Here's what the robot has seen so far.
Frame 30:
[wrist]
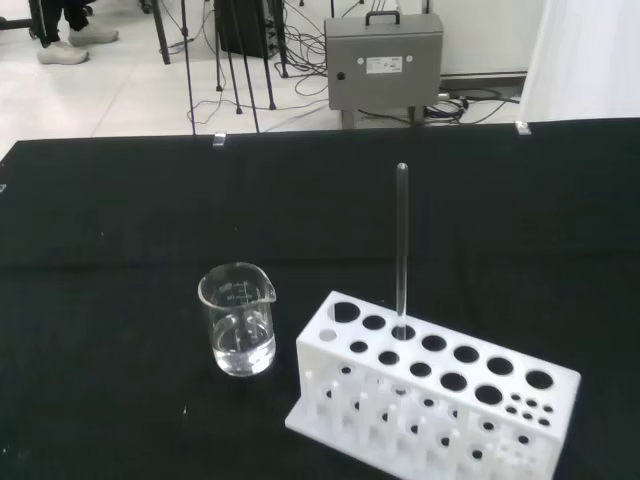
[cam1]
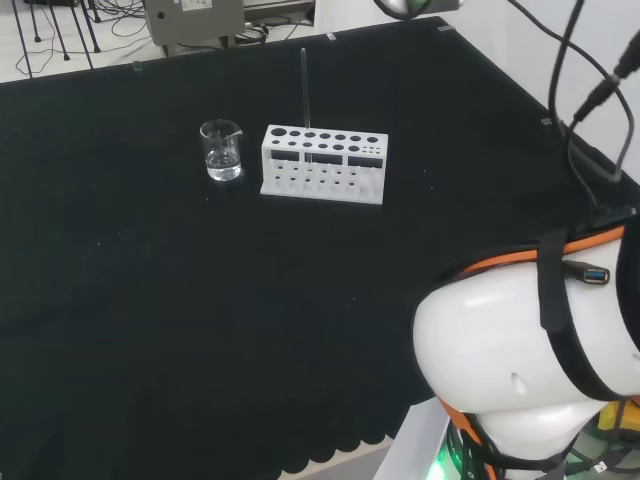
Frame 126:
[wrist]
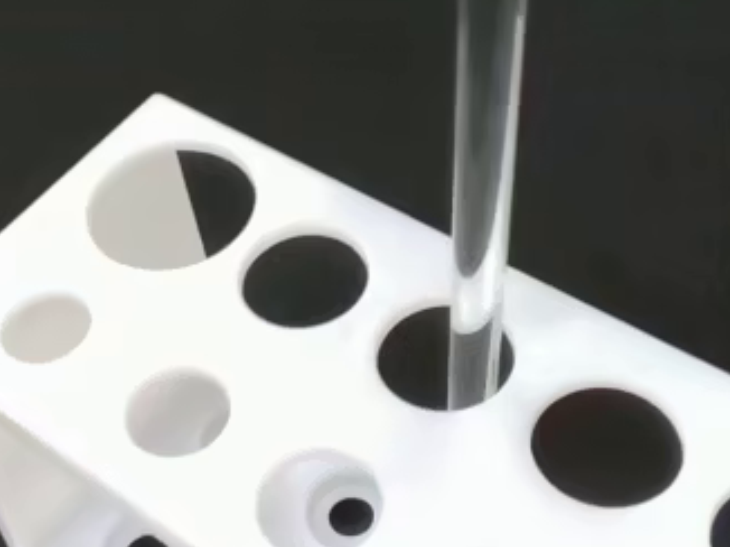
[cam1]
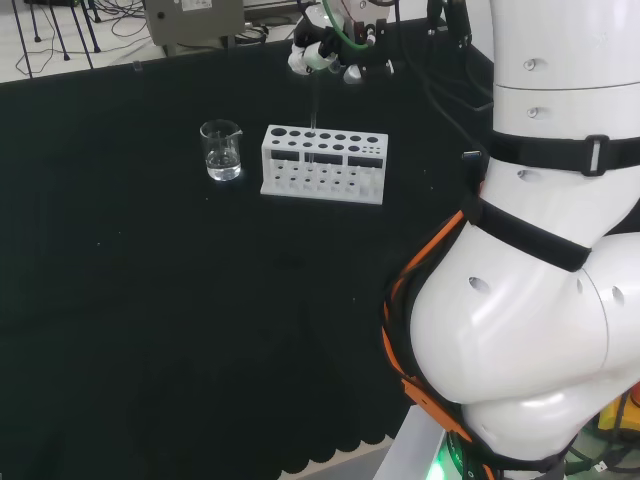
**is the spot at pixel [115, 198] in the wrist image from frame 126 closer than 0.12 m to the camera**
no

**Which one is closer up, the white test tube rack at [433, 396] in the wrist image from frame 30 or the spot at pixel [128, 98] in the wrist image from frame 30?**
white test tube rack at [433, 396] in the wrist image from frame 30

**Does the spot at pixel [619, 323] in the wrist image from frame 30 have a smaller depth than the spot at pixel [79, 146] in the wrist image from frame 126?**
no

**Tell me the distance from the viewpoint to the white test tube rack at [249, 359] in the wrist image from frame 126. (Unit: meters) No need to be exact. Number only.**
0.2

